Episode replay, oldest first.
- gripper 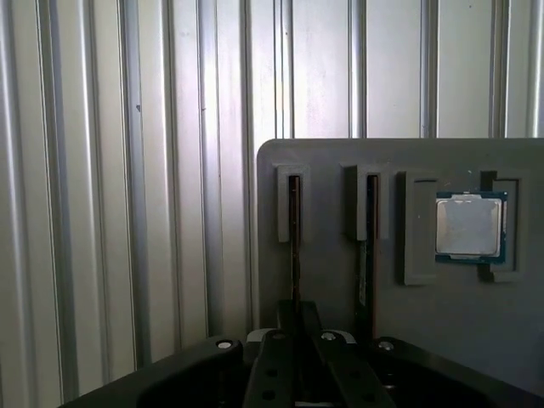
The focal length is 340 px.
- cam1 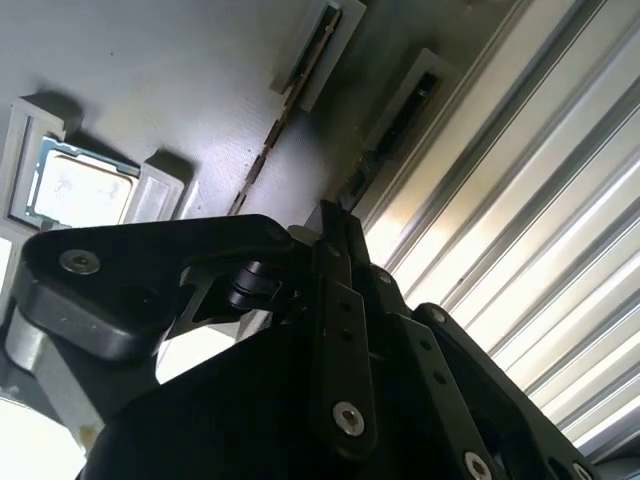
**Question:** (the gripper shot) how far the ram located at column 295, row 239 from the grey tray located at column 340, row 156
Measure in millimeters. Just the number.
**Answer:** 47

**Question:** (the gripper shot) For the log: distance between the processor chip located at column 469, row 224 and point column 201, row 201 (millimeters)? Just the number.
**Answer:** 138

